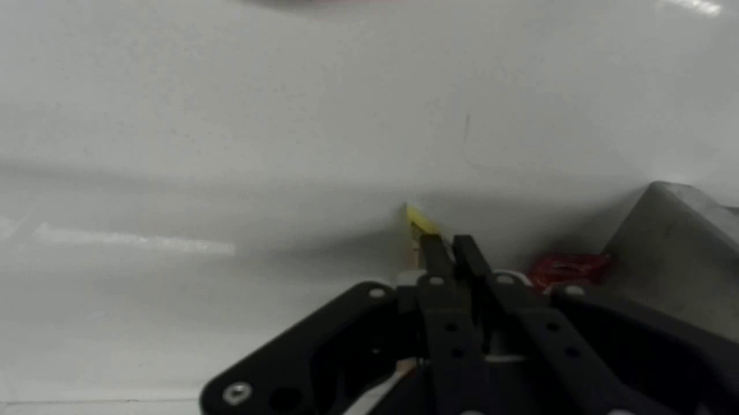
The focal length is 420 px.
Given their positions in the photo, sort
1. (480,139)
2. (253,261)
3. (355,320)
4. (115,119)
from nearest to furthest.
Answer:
1. (355,320)
2. (115,119)
3. (480,139)
4. (253,261)

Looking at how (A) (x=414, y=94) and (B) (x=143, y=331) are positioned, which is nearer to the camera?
(A) (x=414, y=94)

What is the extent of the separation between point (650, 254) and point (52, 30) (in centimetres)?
22.9

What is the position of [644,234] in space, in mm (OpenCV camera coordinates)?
(122, 11, 189)

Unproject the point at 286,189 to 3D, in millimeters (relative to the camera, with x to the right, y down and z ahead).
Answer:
(-32, -7, 159)

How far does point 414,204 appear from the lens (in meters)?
0.17

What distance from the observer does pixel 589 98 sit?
0.502 ft

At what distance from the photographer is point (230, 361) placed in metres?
0.22

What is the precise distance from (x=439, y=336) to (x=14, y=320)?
187mm

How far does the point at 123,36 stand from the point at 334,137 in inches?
2.67

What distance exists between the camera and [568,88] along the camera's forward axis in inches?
5.89

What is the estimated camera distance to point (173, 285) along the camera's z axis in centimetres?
18.1

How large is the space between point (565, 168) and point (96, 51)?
168mm

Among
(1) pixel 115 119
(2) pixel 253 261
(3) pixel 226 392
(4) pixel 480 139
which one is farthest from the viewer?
(2) pixel 253 261

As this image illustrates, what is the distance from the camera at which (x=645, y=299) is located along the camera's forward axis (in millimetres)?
183

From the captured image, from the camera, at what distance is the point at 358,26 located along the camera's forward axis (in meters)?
0.13

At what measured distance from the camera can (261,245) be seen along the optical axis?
0.17 metres

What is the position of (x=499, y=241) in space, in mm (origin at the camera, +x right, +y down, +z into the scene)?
(58, 15, 194)

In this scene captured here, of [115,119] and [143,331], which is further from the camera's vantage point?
[143,331]

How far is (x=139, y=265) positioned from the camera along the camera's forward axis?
171 mm

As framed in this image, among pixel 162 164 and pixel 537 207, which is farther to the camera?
pixel 537 207

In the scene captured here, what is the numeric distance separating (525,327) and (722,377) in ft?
0.13

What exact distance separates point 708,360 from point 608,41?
0.10m
